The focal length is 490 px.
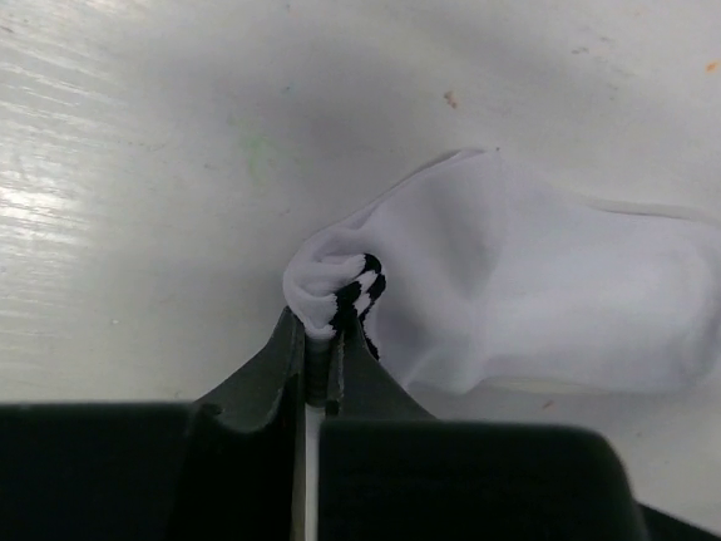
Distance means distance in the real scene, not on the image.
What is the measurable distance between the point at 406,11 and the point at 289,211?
0.222 feet

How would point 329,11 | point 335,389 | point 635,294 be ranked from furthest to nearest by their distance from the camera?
point 635,294 > point 329,11 > point 335,389

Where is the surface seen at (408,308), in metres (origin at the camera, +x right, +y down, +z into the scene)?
(0.017, 0.013, 0.174)

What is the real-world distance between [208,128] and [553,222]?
0.416ft

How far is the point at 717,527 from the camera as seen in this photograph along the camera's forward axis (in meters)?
0.337

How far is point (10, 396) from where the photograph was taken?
147mm

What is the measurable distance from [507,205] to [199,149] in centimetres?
10.4

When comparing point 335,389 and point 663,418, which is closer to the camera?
point 335,389

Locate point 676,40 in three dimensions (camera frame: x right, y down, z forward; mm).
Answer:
(112, -81, 174)

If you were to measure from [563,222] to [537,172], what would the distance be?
2.4 cm

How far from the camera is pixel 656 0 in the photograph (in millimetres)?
165

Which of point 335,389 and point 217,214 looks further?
point 217,214

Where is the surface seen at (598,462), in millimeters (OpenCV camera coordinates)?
(16, 13, 33)

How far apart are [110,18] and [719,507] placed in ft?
1.384

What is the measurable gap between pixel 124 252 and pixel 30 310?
32 millimetres

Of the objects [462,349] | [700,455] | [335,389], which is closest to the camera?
[335,389]

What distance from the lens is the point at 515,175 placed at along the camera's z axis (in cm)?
17.1

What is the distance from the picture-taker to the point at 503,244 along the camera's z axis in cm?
18.0

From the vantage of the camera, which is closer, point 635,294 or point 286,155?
point 286,155

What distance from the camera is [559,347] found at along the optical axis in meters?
0.211

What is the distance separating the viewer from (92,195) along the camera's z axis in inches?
5.20

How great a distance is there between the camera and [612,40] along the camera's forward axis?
165 mm

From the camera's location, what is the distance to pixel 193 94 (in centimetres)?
13.1
